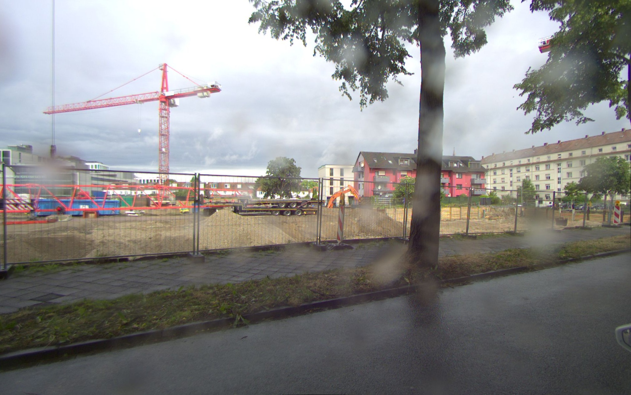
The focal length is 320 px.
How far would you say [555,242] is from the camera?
1114 cm

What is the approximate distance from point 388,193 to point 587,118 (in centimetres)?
5423

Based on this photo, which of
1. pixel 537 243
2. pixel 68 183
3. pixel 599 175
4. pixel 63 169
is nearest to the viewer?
pixel 63 169

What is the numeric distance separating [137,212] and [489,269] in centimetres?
3507

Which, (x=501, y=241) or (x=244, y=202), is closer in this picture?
(x=501, y=241)

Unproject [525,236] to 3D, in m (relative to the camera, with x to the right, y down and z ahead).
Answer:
(8.25, 1.41, 12.87)

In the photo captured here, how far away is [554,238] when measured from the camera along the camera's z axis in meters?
12.7

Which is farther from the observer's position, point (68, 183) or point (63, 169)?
point (68, 183)

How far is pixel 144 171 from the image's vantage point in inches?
282

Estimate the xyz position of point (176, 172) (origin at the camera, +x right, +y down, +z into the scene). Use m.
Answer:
(-3.26, -0.60, 7.47)

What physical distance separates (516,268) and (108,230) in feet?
70.2

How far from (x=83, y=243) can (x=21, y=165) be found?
13.5 metres

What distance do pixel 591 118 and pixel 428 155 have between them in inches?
563

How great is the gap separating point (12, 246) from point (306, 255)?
1420 centimetres

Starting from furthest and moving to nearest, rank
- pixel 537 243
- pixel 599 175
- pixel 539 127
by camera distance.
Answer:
pixel 599 175 → pixel 539 127 → pixel 537 243

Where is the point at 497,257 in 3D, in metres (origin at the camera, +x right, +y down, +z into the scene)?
(4.48, 1.37, 8.07)

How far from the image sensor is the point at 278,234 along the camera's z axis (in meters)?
22.8

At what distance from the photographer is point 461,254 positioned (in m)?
8.48

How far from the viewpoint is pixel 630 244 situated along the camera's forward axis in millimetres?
11443

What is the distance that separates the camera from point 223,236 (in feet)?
63.1

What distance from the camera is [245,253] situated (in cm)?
819

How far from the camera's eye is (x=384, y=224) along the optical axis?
39125mm

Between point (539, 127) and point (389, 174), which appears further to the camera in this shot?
point (389, 174)
